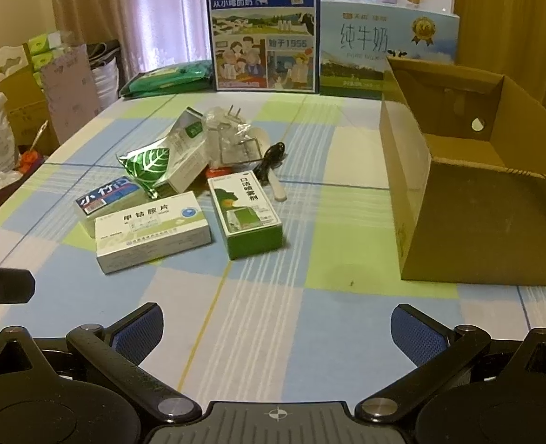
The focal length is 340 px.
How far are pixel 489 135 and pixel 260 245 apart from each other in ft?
1.52

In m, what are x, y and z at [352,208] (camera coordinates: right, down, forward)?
(0.093, -0.016, 0.404)

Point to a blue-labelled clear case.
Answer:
(107,198)

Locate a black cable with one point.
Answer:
(271, 156)

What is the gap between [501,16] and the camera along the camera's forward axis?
0.58m

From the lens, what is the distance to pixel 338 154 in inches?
19.66

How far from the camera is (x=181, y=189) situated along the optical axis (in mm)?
409

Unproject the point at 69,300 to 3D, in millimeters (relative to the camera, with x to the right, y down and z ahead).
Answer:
(-207, 79, 304)

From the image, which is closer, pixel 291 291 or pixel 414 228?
pixel 414 228

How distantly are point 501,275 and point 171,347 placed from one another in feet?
1.02

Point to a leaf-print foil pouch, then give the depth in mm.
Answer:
(148, 167), 436 mm

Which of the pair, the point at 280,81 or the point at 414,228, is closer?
the point at 414,228

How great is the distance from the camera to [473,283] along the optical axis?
0.30 meters

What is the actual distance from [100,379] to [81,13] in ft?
7.07

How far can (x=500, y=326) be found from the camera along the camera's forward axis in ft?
0.85

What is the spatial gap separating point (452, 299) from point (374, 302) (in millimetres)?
77

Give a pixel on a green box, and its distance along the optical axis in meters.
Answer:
(246,215), 0.351 meters

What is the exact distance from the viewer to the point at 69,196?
17.68 inches

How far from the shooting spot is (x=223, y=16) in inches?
23.95

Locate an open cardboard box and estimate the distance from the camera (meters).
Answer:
(488, 190), 0.235 meters

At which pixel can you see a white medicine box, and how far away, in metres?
(153, 230), 0.345 metres

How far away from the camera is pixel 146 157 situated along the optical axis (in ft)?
1.44

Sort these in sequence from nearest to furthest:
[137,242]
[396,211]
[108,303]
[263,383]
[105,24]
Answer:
[263,383]
[108,303]
[137,242]
[396,211]
[105,24]
